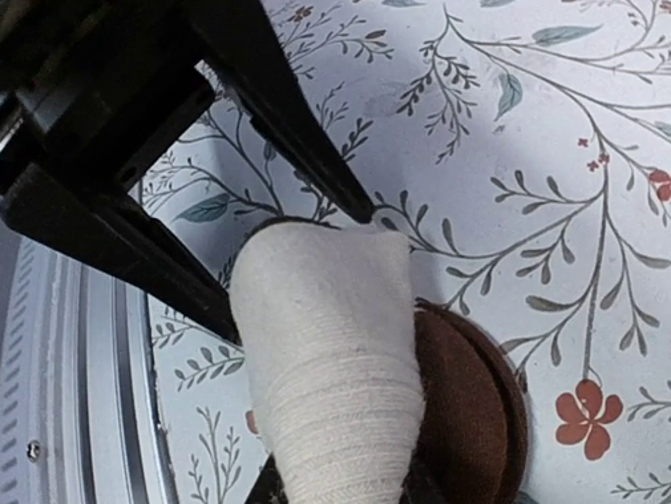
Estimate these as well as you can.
> Quick one: depth of the point at (589, 212)?
A: 4.2cm
B: 2.5cm
C: 11.8cm
D: 7.1cm
C: 11.8cm
> Quick one: depth of the point at (33, 137)?
A: 7.0cm
B: 10.8cm
B: 10.8cm
> Quick one: depth of the point at (500, 438)?
A: 6.2cm
B: 9.0cm
C: 2.9cm
D: 4.3cm
B: 9.0cm
